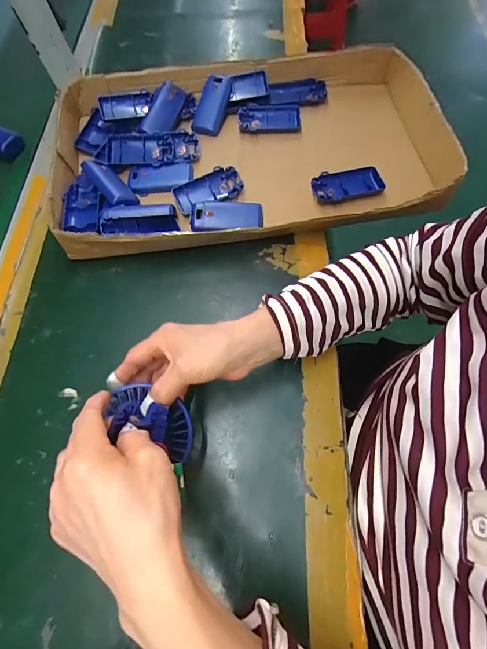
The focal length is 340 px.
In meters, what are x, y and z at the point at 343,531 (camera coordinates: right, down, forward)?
(0.091, 0.188, 0.322)

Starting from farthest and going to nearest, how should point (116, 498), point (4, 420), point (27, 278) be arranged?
point (27, 278) → point (4, 420) → point (116, 498)

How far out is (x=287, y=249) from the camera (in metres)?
0.445

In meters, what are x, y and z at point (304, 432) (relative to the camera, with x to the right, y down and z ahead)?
(0.062, 0.109, 0.355)

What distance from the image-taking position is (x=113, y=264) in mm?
446

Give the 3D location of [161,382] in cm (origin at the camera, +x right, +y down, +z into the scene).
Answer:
(-6.6, 4.6, 27.7)

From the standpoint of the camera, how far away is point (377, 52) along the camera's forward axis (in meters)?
0.526

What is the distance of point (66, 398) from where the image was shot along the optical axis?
381mm

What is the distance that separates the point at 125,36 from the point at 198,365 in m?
0.792

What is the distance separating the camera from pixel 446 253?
0.285 meters

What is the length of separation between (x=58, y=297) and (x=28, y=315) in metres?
0.040

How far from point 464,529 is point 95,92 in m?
0.685

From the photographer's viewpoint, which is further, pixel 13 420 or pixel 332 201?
pixel 332 201

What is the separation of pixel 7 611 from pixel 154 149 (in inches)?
22.00

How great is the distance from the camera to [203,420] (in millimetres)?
372

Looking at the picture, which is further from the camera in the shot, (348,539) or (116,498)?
(348,539)

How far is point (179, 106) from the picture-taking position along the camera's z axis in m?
0.537

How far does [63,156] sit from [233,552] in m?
0.530

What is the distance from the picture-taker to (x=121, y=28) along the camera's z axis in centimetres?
69.1

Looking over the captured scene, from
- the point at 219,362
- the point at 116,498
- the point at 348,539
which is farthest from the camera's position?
the point at 348,539

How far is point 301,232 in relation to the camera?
0.446 m

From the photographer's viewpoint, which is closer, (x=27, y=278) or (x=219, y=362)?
(x=219, y=362)

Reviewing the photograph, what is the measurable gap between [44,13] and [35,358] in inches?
21.10
